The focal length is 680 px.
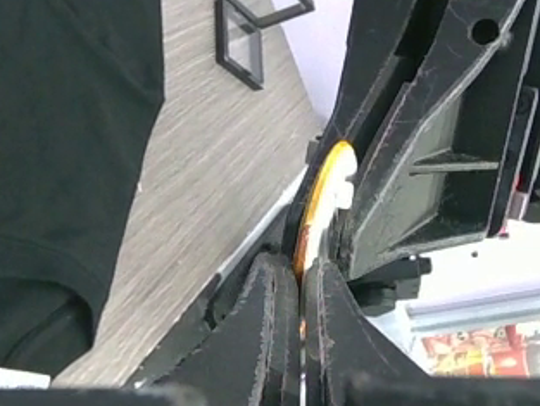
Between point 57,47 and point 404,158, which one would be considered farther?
point 57,47

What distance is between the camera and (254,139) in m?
0.659

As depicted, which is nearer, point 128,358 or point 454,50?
point 454,50

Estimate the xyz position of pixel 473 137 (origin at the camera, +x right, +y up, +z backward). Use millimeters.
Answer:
(64, 21, -208)

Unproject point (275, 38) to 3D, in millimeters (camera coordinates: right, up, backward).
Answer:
(6, 183, -751)

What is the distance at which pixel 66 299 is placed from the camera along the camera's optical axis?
396 millimetres

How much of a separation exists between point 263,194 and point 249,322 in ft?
1.794

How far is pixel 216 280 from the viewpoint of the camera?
0.551 meters

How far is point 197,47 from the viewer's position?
23.70 inches

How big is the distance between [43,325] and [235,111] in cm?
31.1

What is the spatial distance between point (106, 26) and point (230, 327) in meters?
0.425

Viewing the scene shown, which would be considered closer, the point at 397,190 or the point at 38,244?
the point at 397,190

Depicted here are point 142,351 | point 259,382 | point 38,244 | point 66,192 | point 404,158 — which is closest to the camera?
point 259,382

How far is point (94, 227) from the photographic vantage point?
0.431m

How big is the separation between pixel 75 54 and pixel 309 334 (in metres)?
0.394

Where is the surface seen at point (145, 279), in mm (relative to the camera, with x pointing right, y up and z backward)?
(-85, -52, -475)

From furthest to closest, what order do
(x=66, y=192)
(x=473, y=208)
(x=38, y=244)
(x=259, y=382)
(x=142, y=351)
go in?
(x=142, y=351) > (x=66, y=192) > (x=38, y=244) > (x=473, y=208) > (x=259, y=382)

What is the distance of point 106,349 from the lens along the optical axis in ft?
1.403

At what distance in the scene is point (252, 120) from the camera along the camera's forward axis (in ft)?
2.180

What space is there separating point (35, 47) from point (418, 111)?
31.7cm

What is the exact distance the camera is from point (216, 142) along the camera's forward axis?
59.7 centimetres

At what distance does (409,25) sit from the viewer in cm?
19.1

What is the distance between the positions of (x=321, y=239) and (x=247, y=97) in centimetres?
52.3
